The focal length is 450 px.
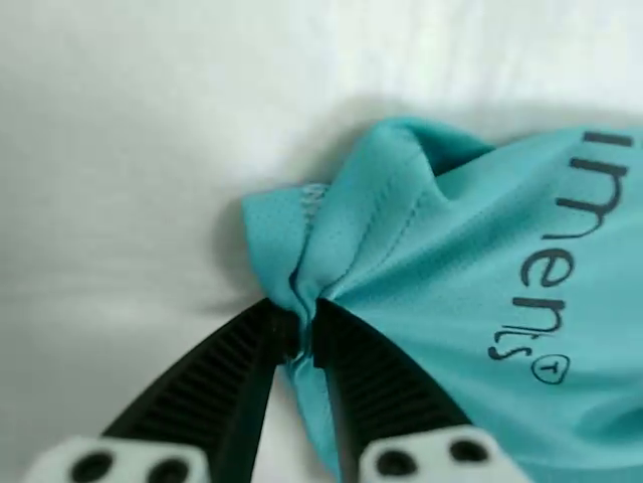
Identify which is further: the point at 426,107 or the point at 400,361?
the point at 426,107

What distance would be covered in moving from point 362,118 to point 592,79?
0.228ft

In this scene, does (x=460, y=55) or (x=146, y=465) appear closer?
(x=146, y=465)

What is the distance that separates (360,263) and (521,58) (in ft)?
0.243

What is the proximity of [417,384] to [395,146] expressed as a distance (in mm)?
63

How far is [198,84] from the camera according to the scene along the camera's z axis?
0.401 ft

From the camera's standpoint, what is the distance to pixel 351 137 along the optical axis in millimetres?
134

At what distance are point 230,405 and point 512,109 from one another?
0.114 meters

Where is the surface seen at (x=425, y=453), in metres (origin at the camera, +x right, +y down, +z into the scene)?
(0.017, 0.034, 0.074)

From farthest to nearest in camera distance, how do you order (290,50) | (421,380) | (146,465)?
1. (290,50)
2. (421,380)
3. (146,465)

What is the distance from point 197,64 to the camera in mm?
120

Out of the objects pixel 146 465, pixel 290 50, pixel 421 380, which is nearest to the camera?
pixel 146 465

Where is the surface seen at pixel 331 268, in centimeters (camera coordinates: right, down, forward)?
(0.3, 0.8, 13.5)

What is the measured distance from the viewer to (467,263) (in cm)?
14.2

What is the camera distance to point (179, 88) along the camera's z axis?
12.2 cm

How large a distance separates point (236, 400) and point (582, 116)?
13.0cm

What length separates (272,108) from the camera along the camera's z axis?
12.8 centimetres

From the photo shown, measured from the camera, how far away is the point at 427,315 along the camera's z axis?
0.492 ft

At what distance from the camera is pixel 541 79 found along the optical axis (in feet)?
0.437

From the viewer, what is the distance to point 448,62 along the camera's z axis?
12.8 centimetres

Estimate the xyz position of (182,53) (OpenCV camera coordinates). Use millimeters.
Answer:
(-36, -49, 118)

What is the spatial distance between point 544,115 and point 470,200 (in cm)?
3.8

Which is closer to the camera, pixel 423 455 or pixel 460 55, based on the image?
pixel 423 455
